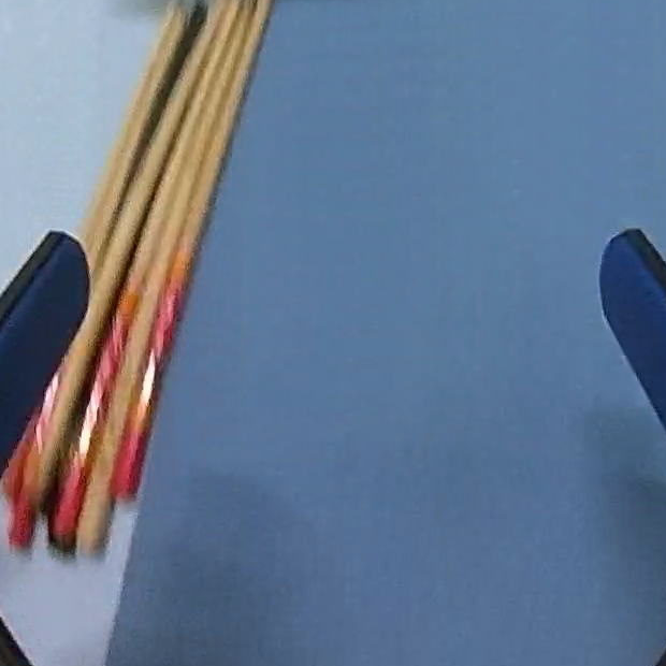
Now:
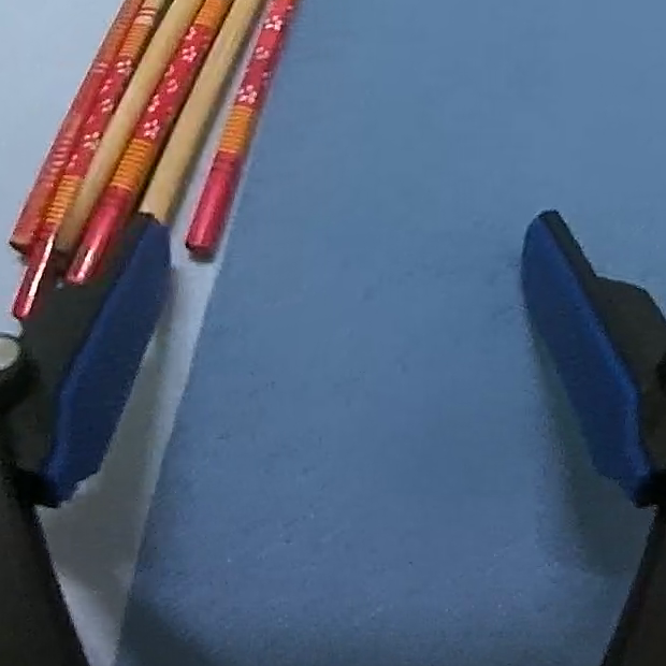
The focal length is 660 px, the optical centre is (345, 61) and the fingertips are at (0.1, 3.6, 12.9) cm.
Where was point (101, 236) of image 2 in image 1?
[76, 467]
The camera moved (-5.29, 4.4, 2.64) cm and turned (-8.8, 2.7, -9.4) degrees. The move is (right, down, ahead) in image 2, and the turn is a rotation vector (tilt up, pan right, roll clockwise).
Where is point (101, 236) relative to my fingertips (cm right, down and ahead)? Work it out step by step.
In image 1: (76, 467)
Lens distortion: too large to triangulate
Estimated depth ≈ 12.4 cm
Right of the camera ≈ -4.9 cm
Down from the camera ≈ 3.6 cm
Offset = (right, down, depth) - fingertips = (-4.9, 3.6, 12.4) - (0.1, 3.6, 12.9) = (-5.0, 0.0, -0.5) cm
Would closing now pinch that exact spot? no
